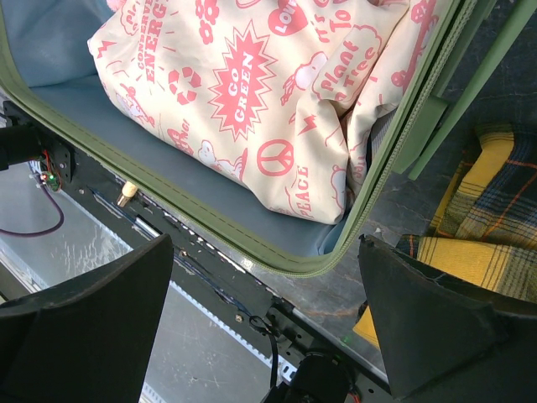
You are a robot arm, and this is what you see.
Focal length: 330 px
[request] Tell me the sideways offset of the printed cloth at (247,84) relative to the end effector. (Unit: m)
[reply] 0.013 left
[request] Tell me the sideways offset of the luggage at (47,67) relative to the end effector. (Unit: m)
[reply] 0.249 left
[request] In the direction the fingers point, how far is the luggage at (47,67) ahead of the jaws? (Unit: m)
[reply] 0.272
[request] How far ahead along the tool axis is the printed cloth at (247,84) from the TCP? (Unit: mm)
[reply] 139
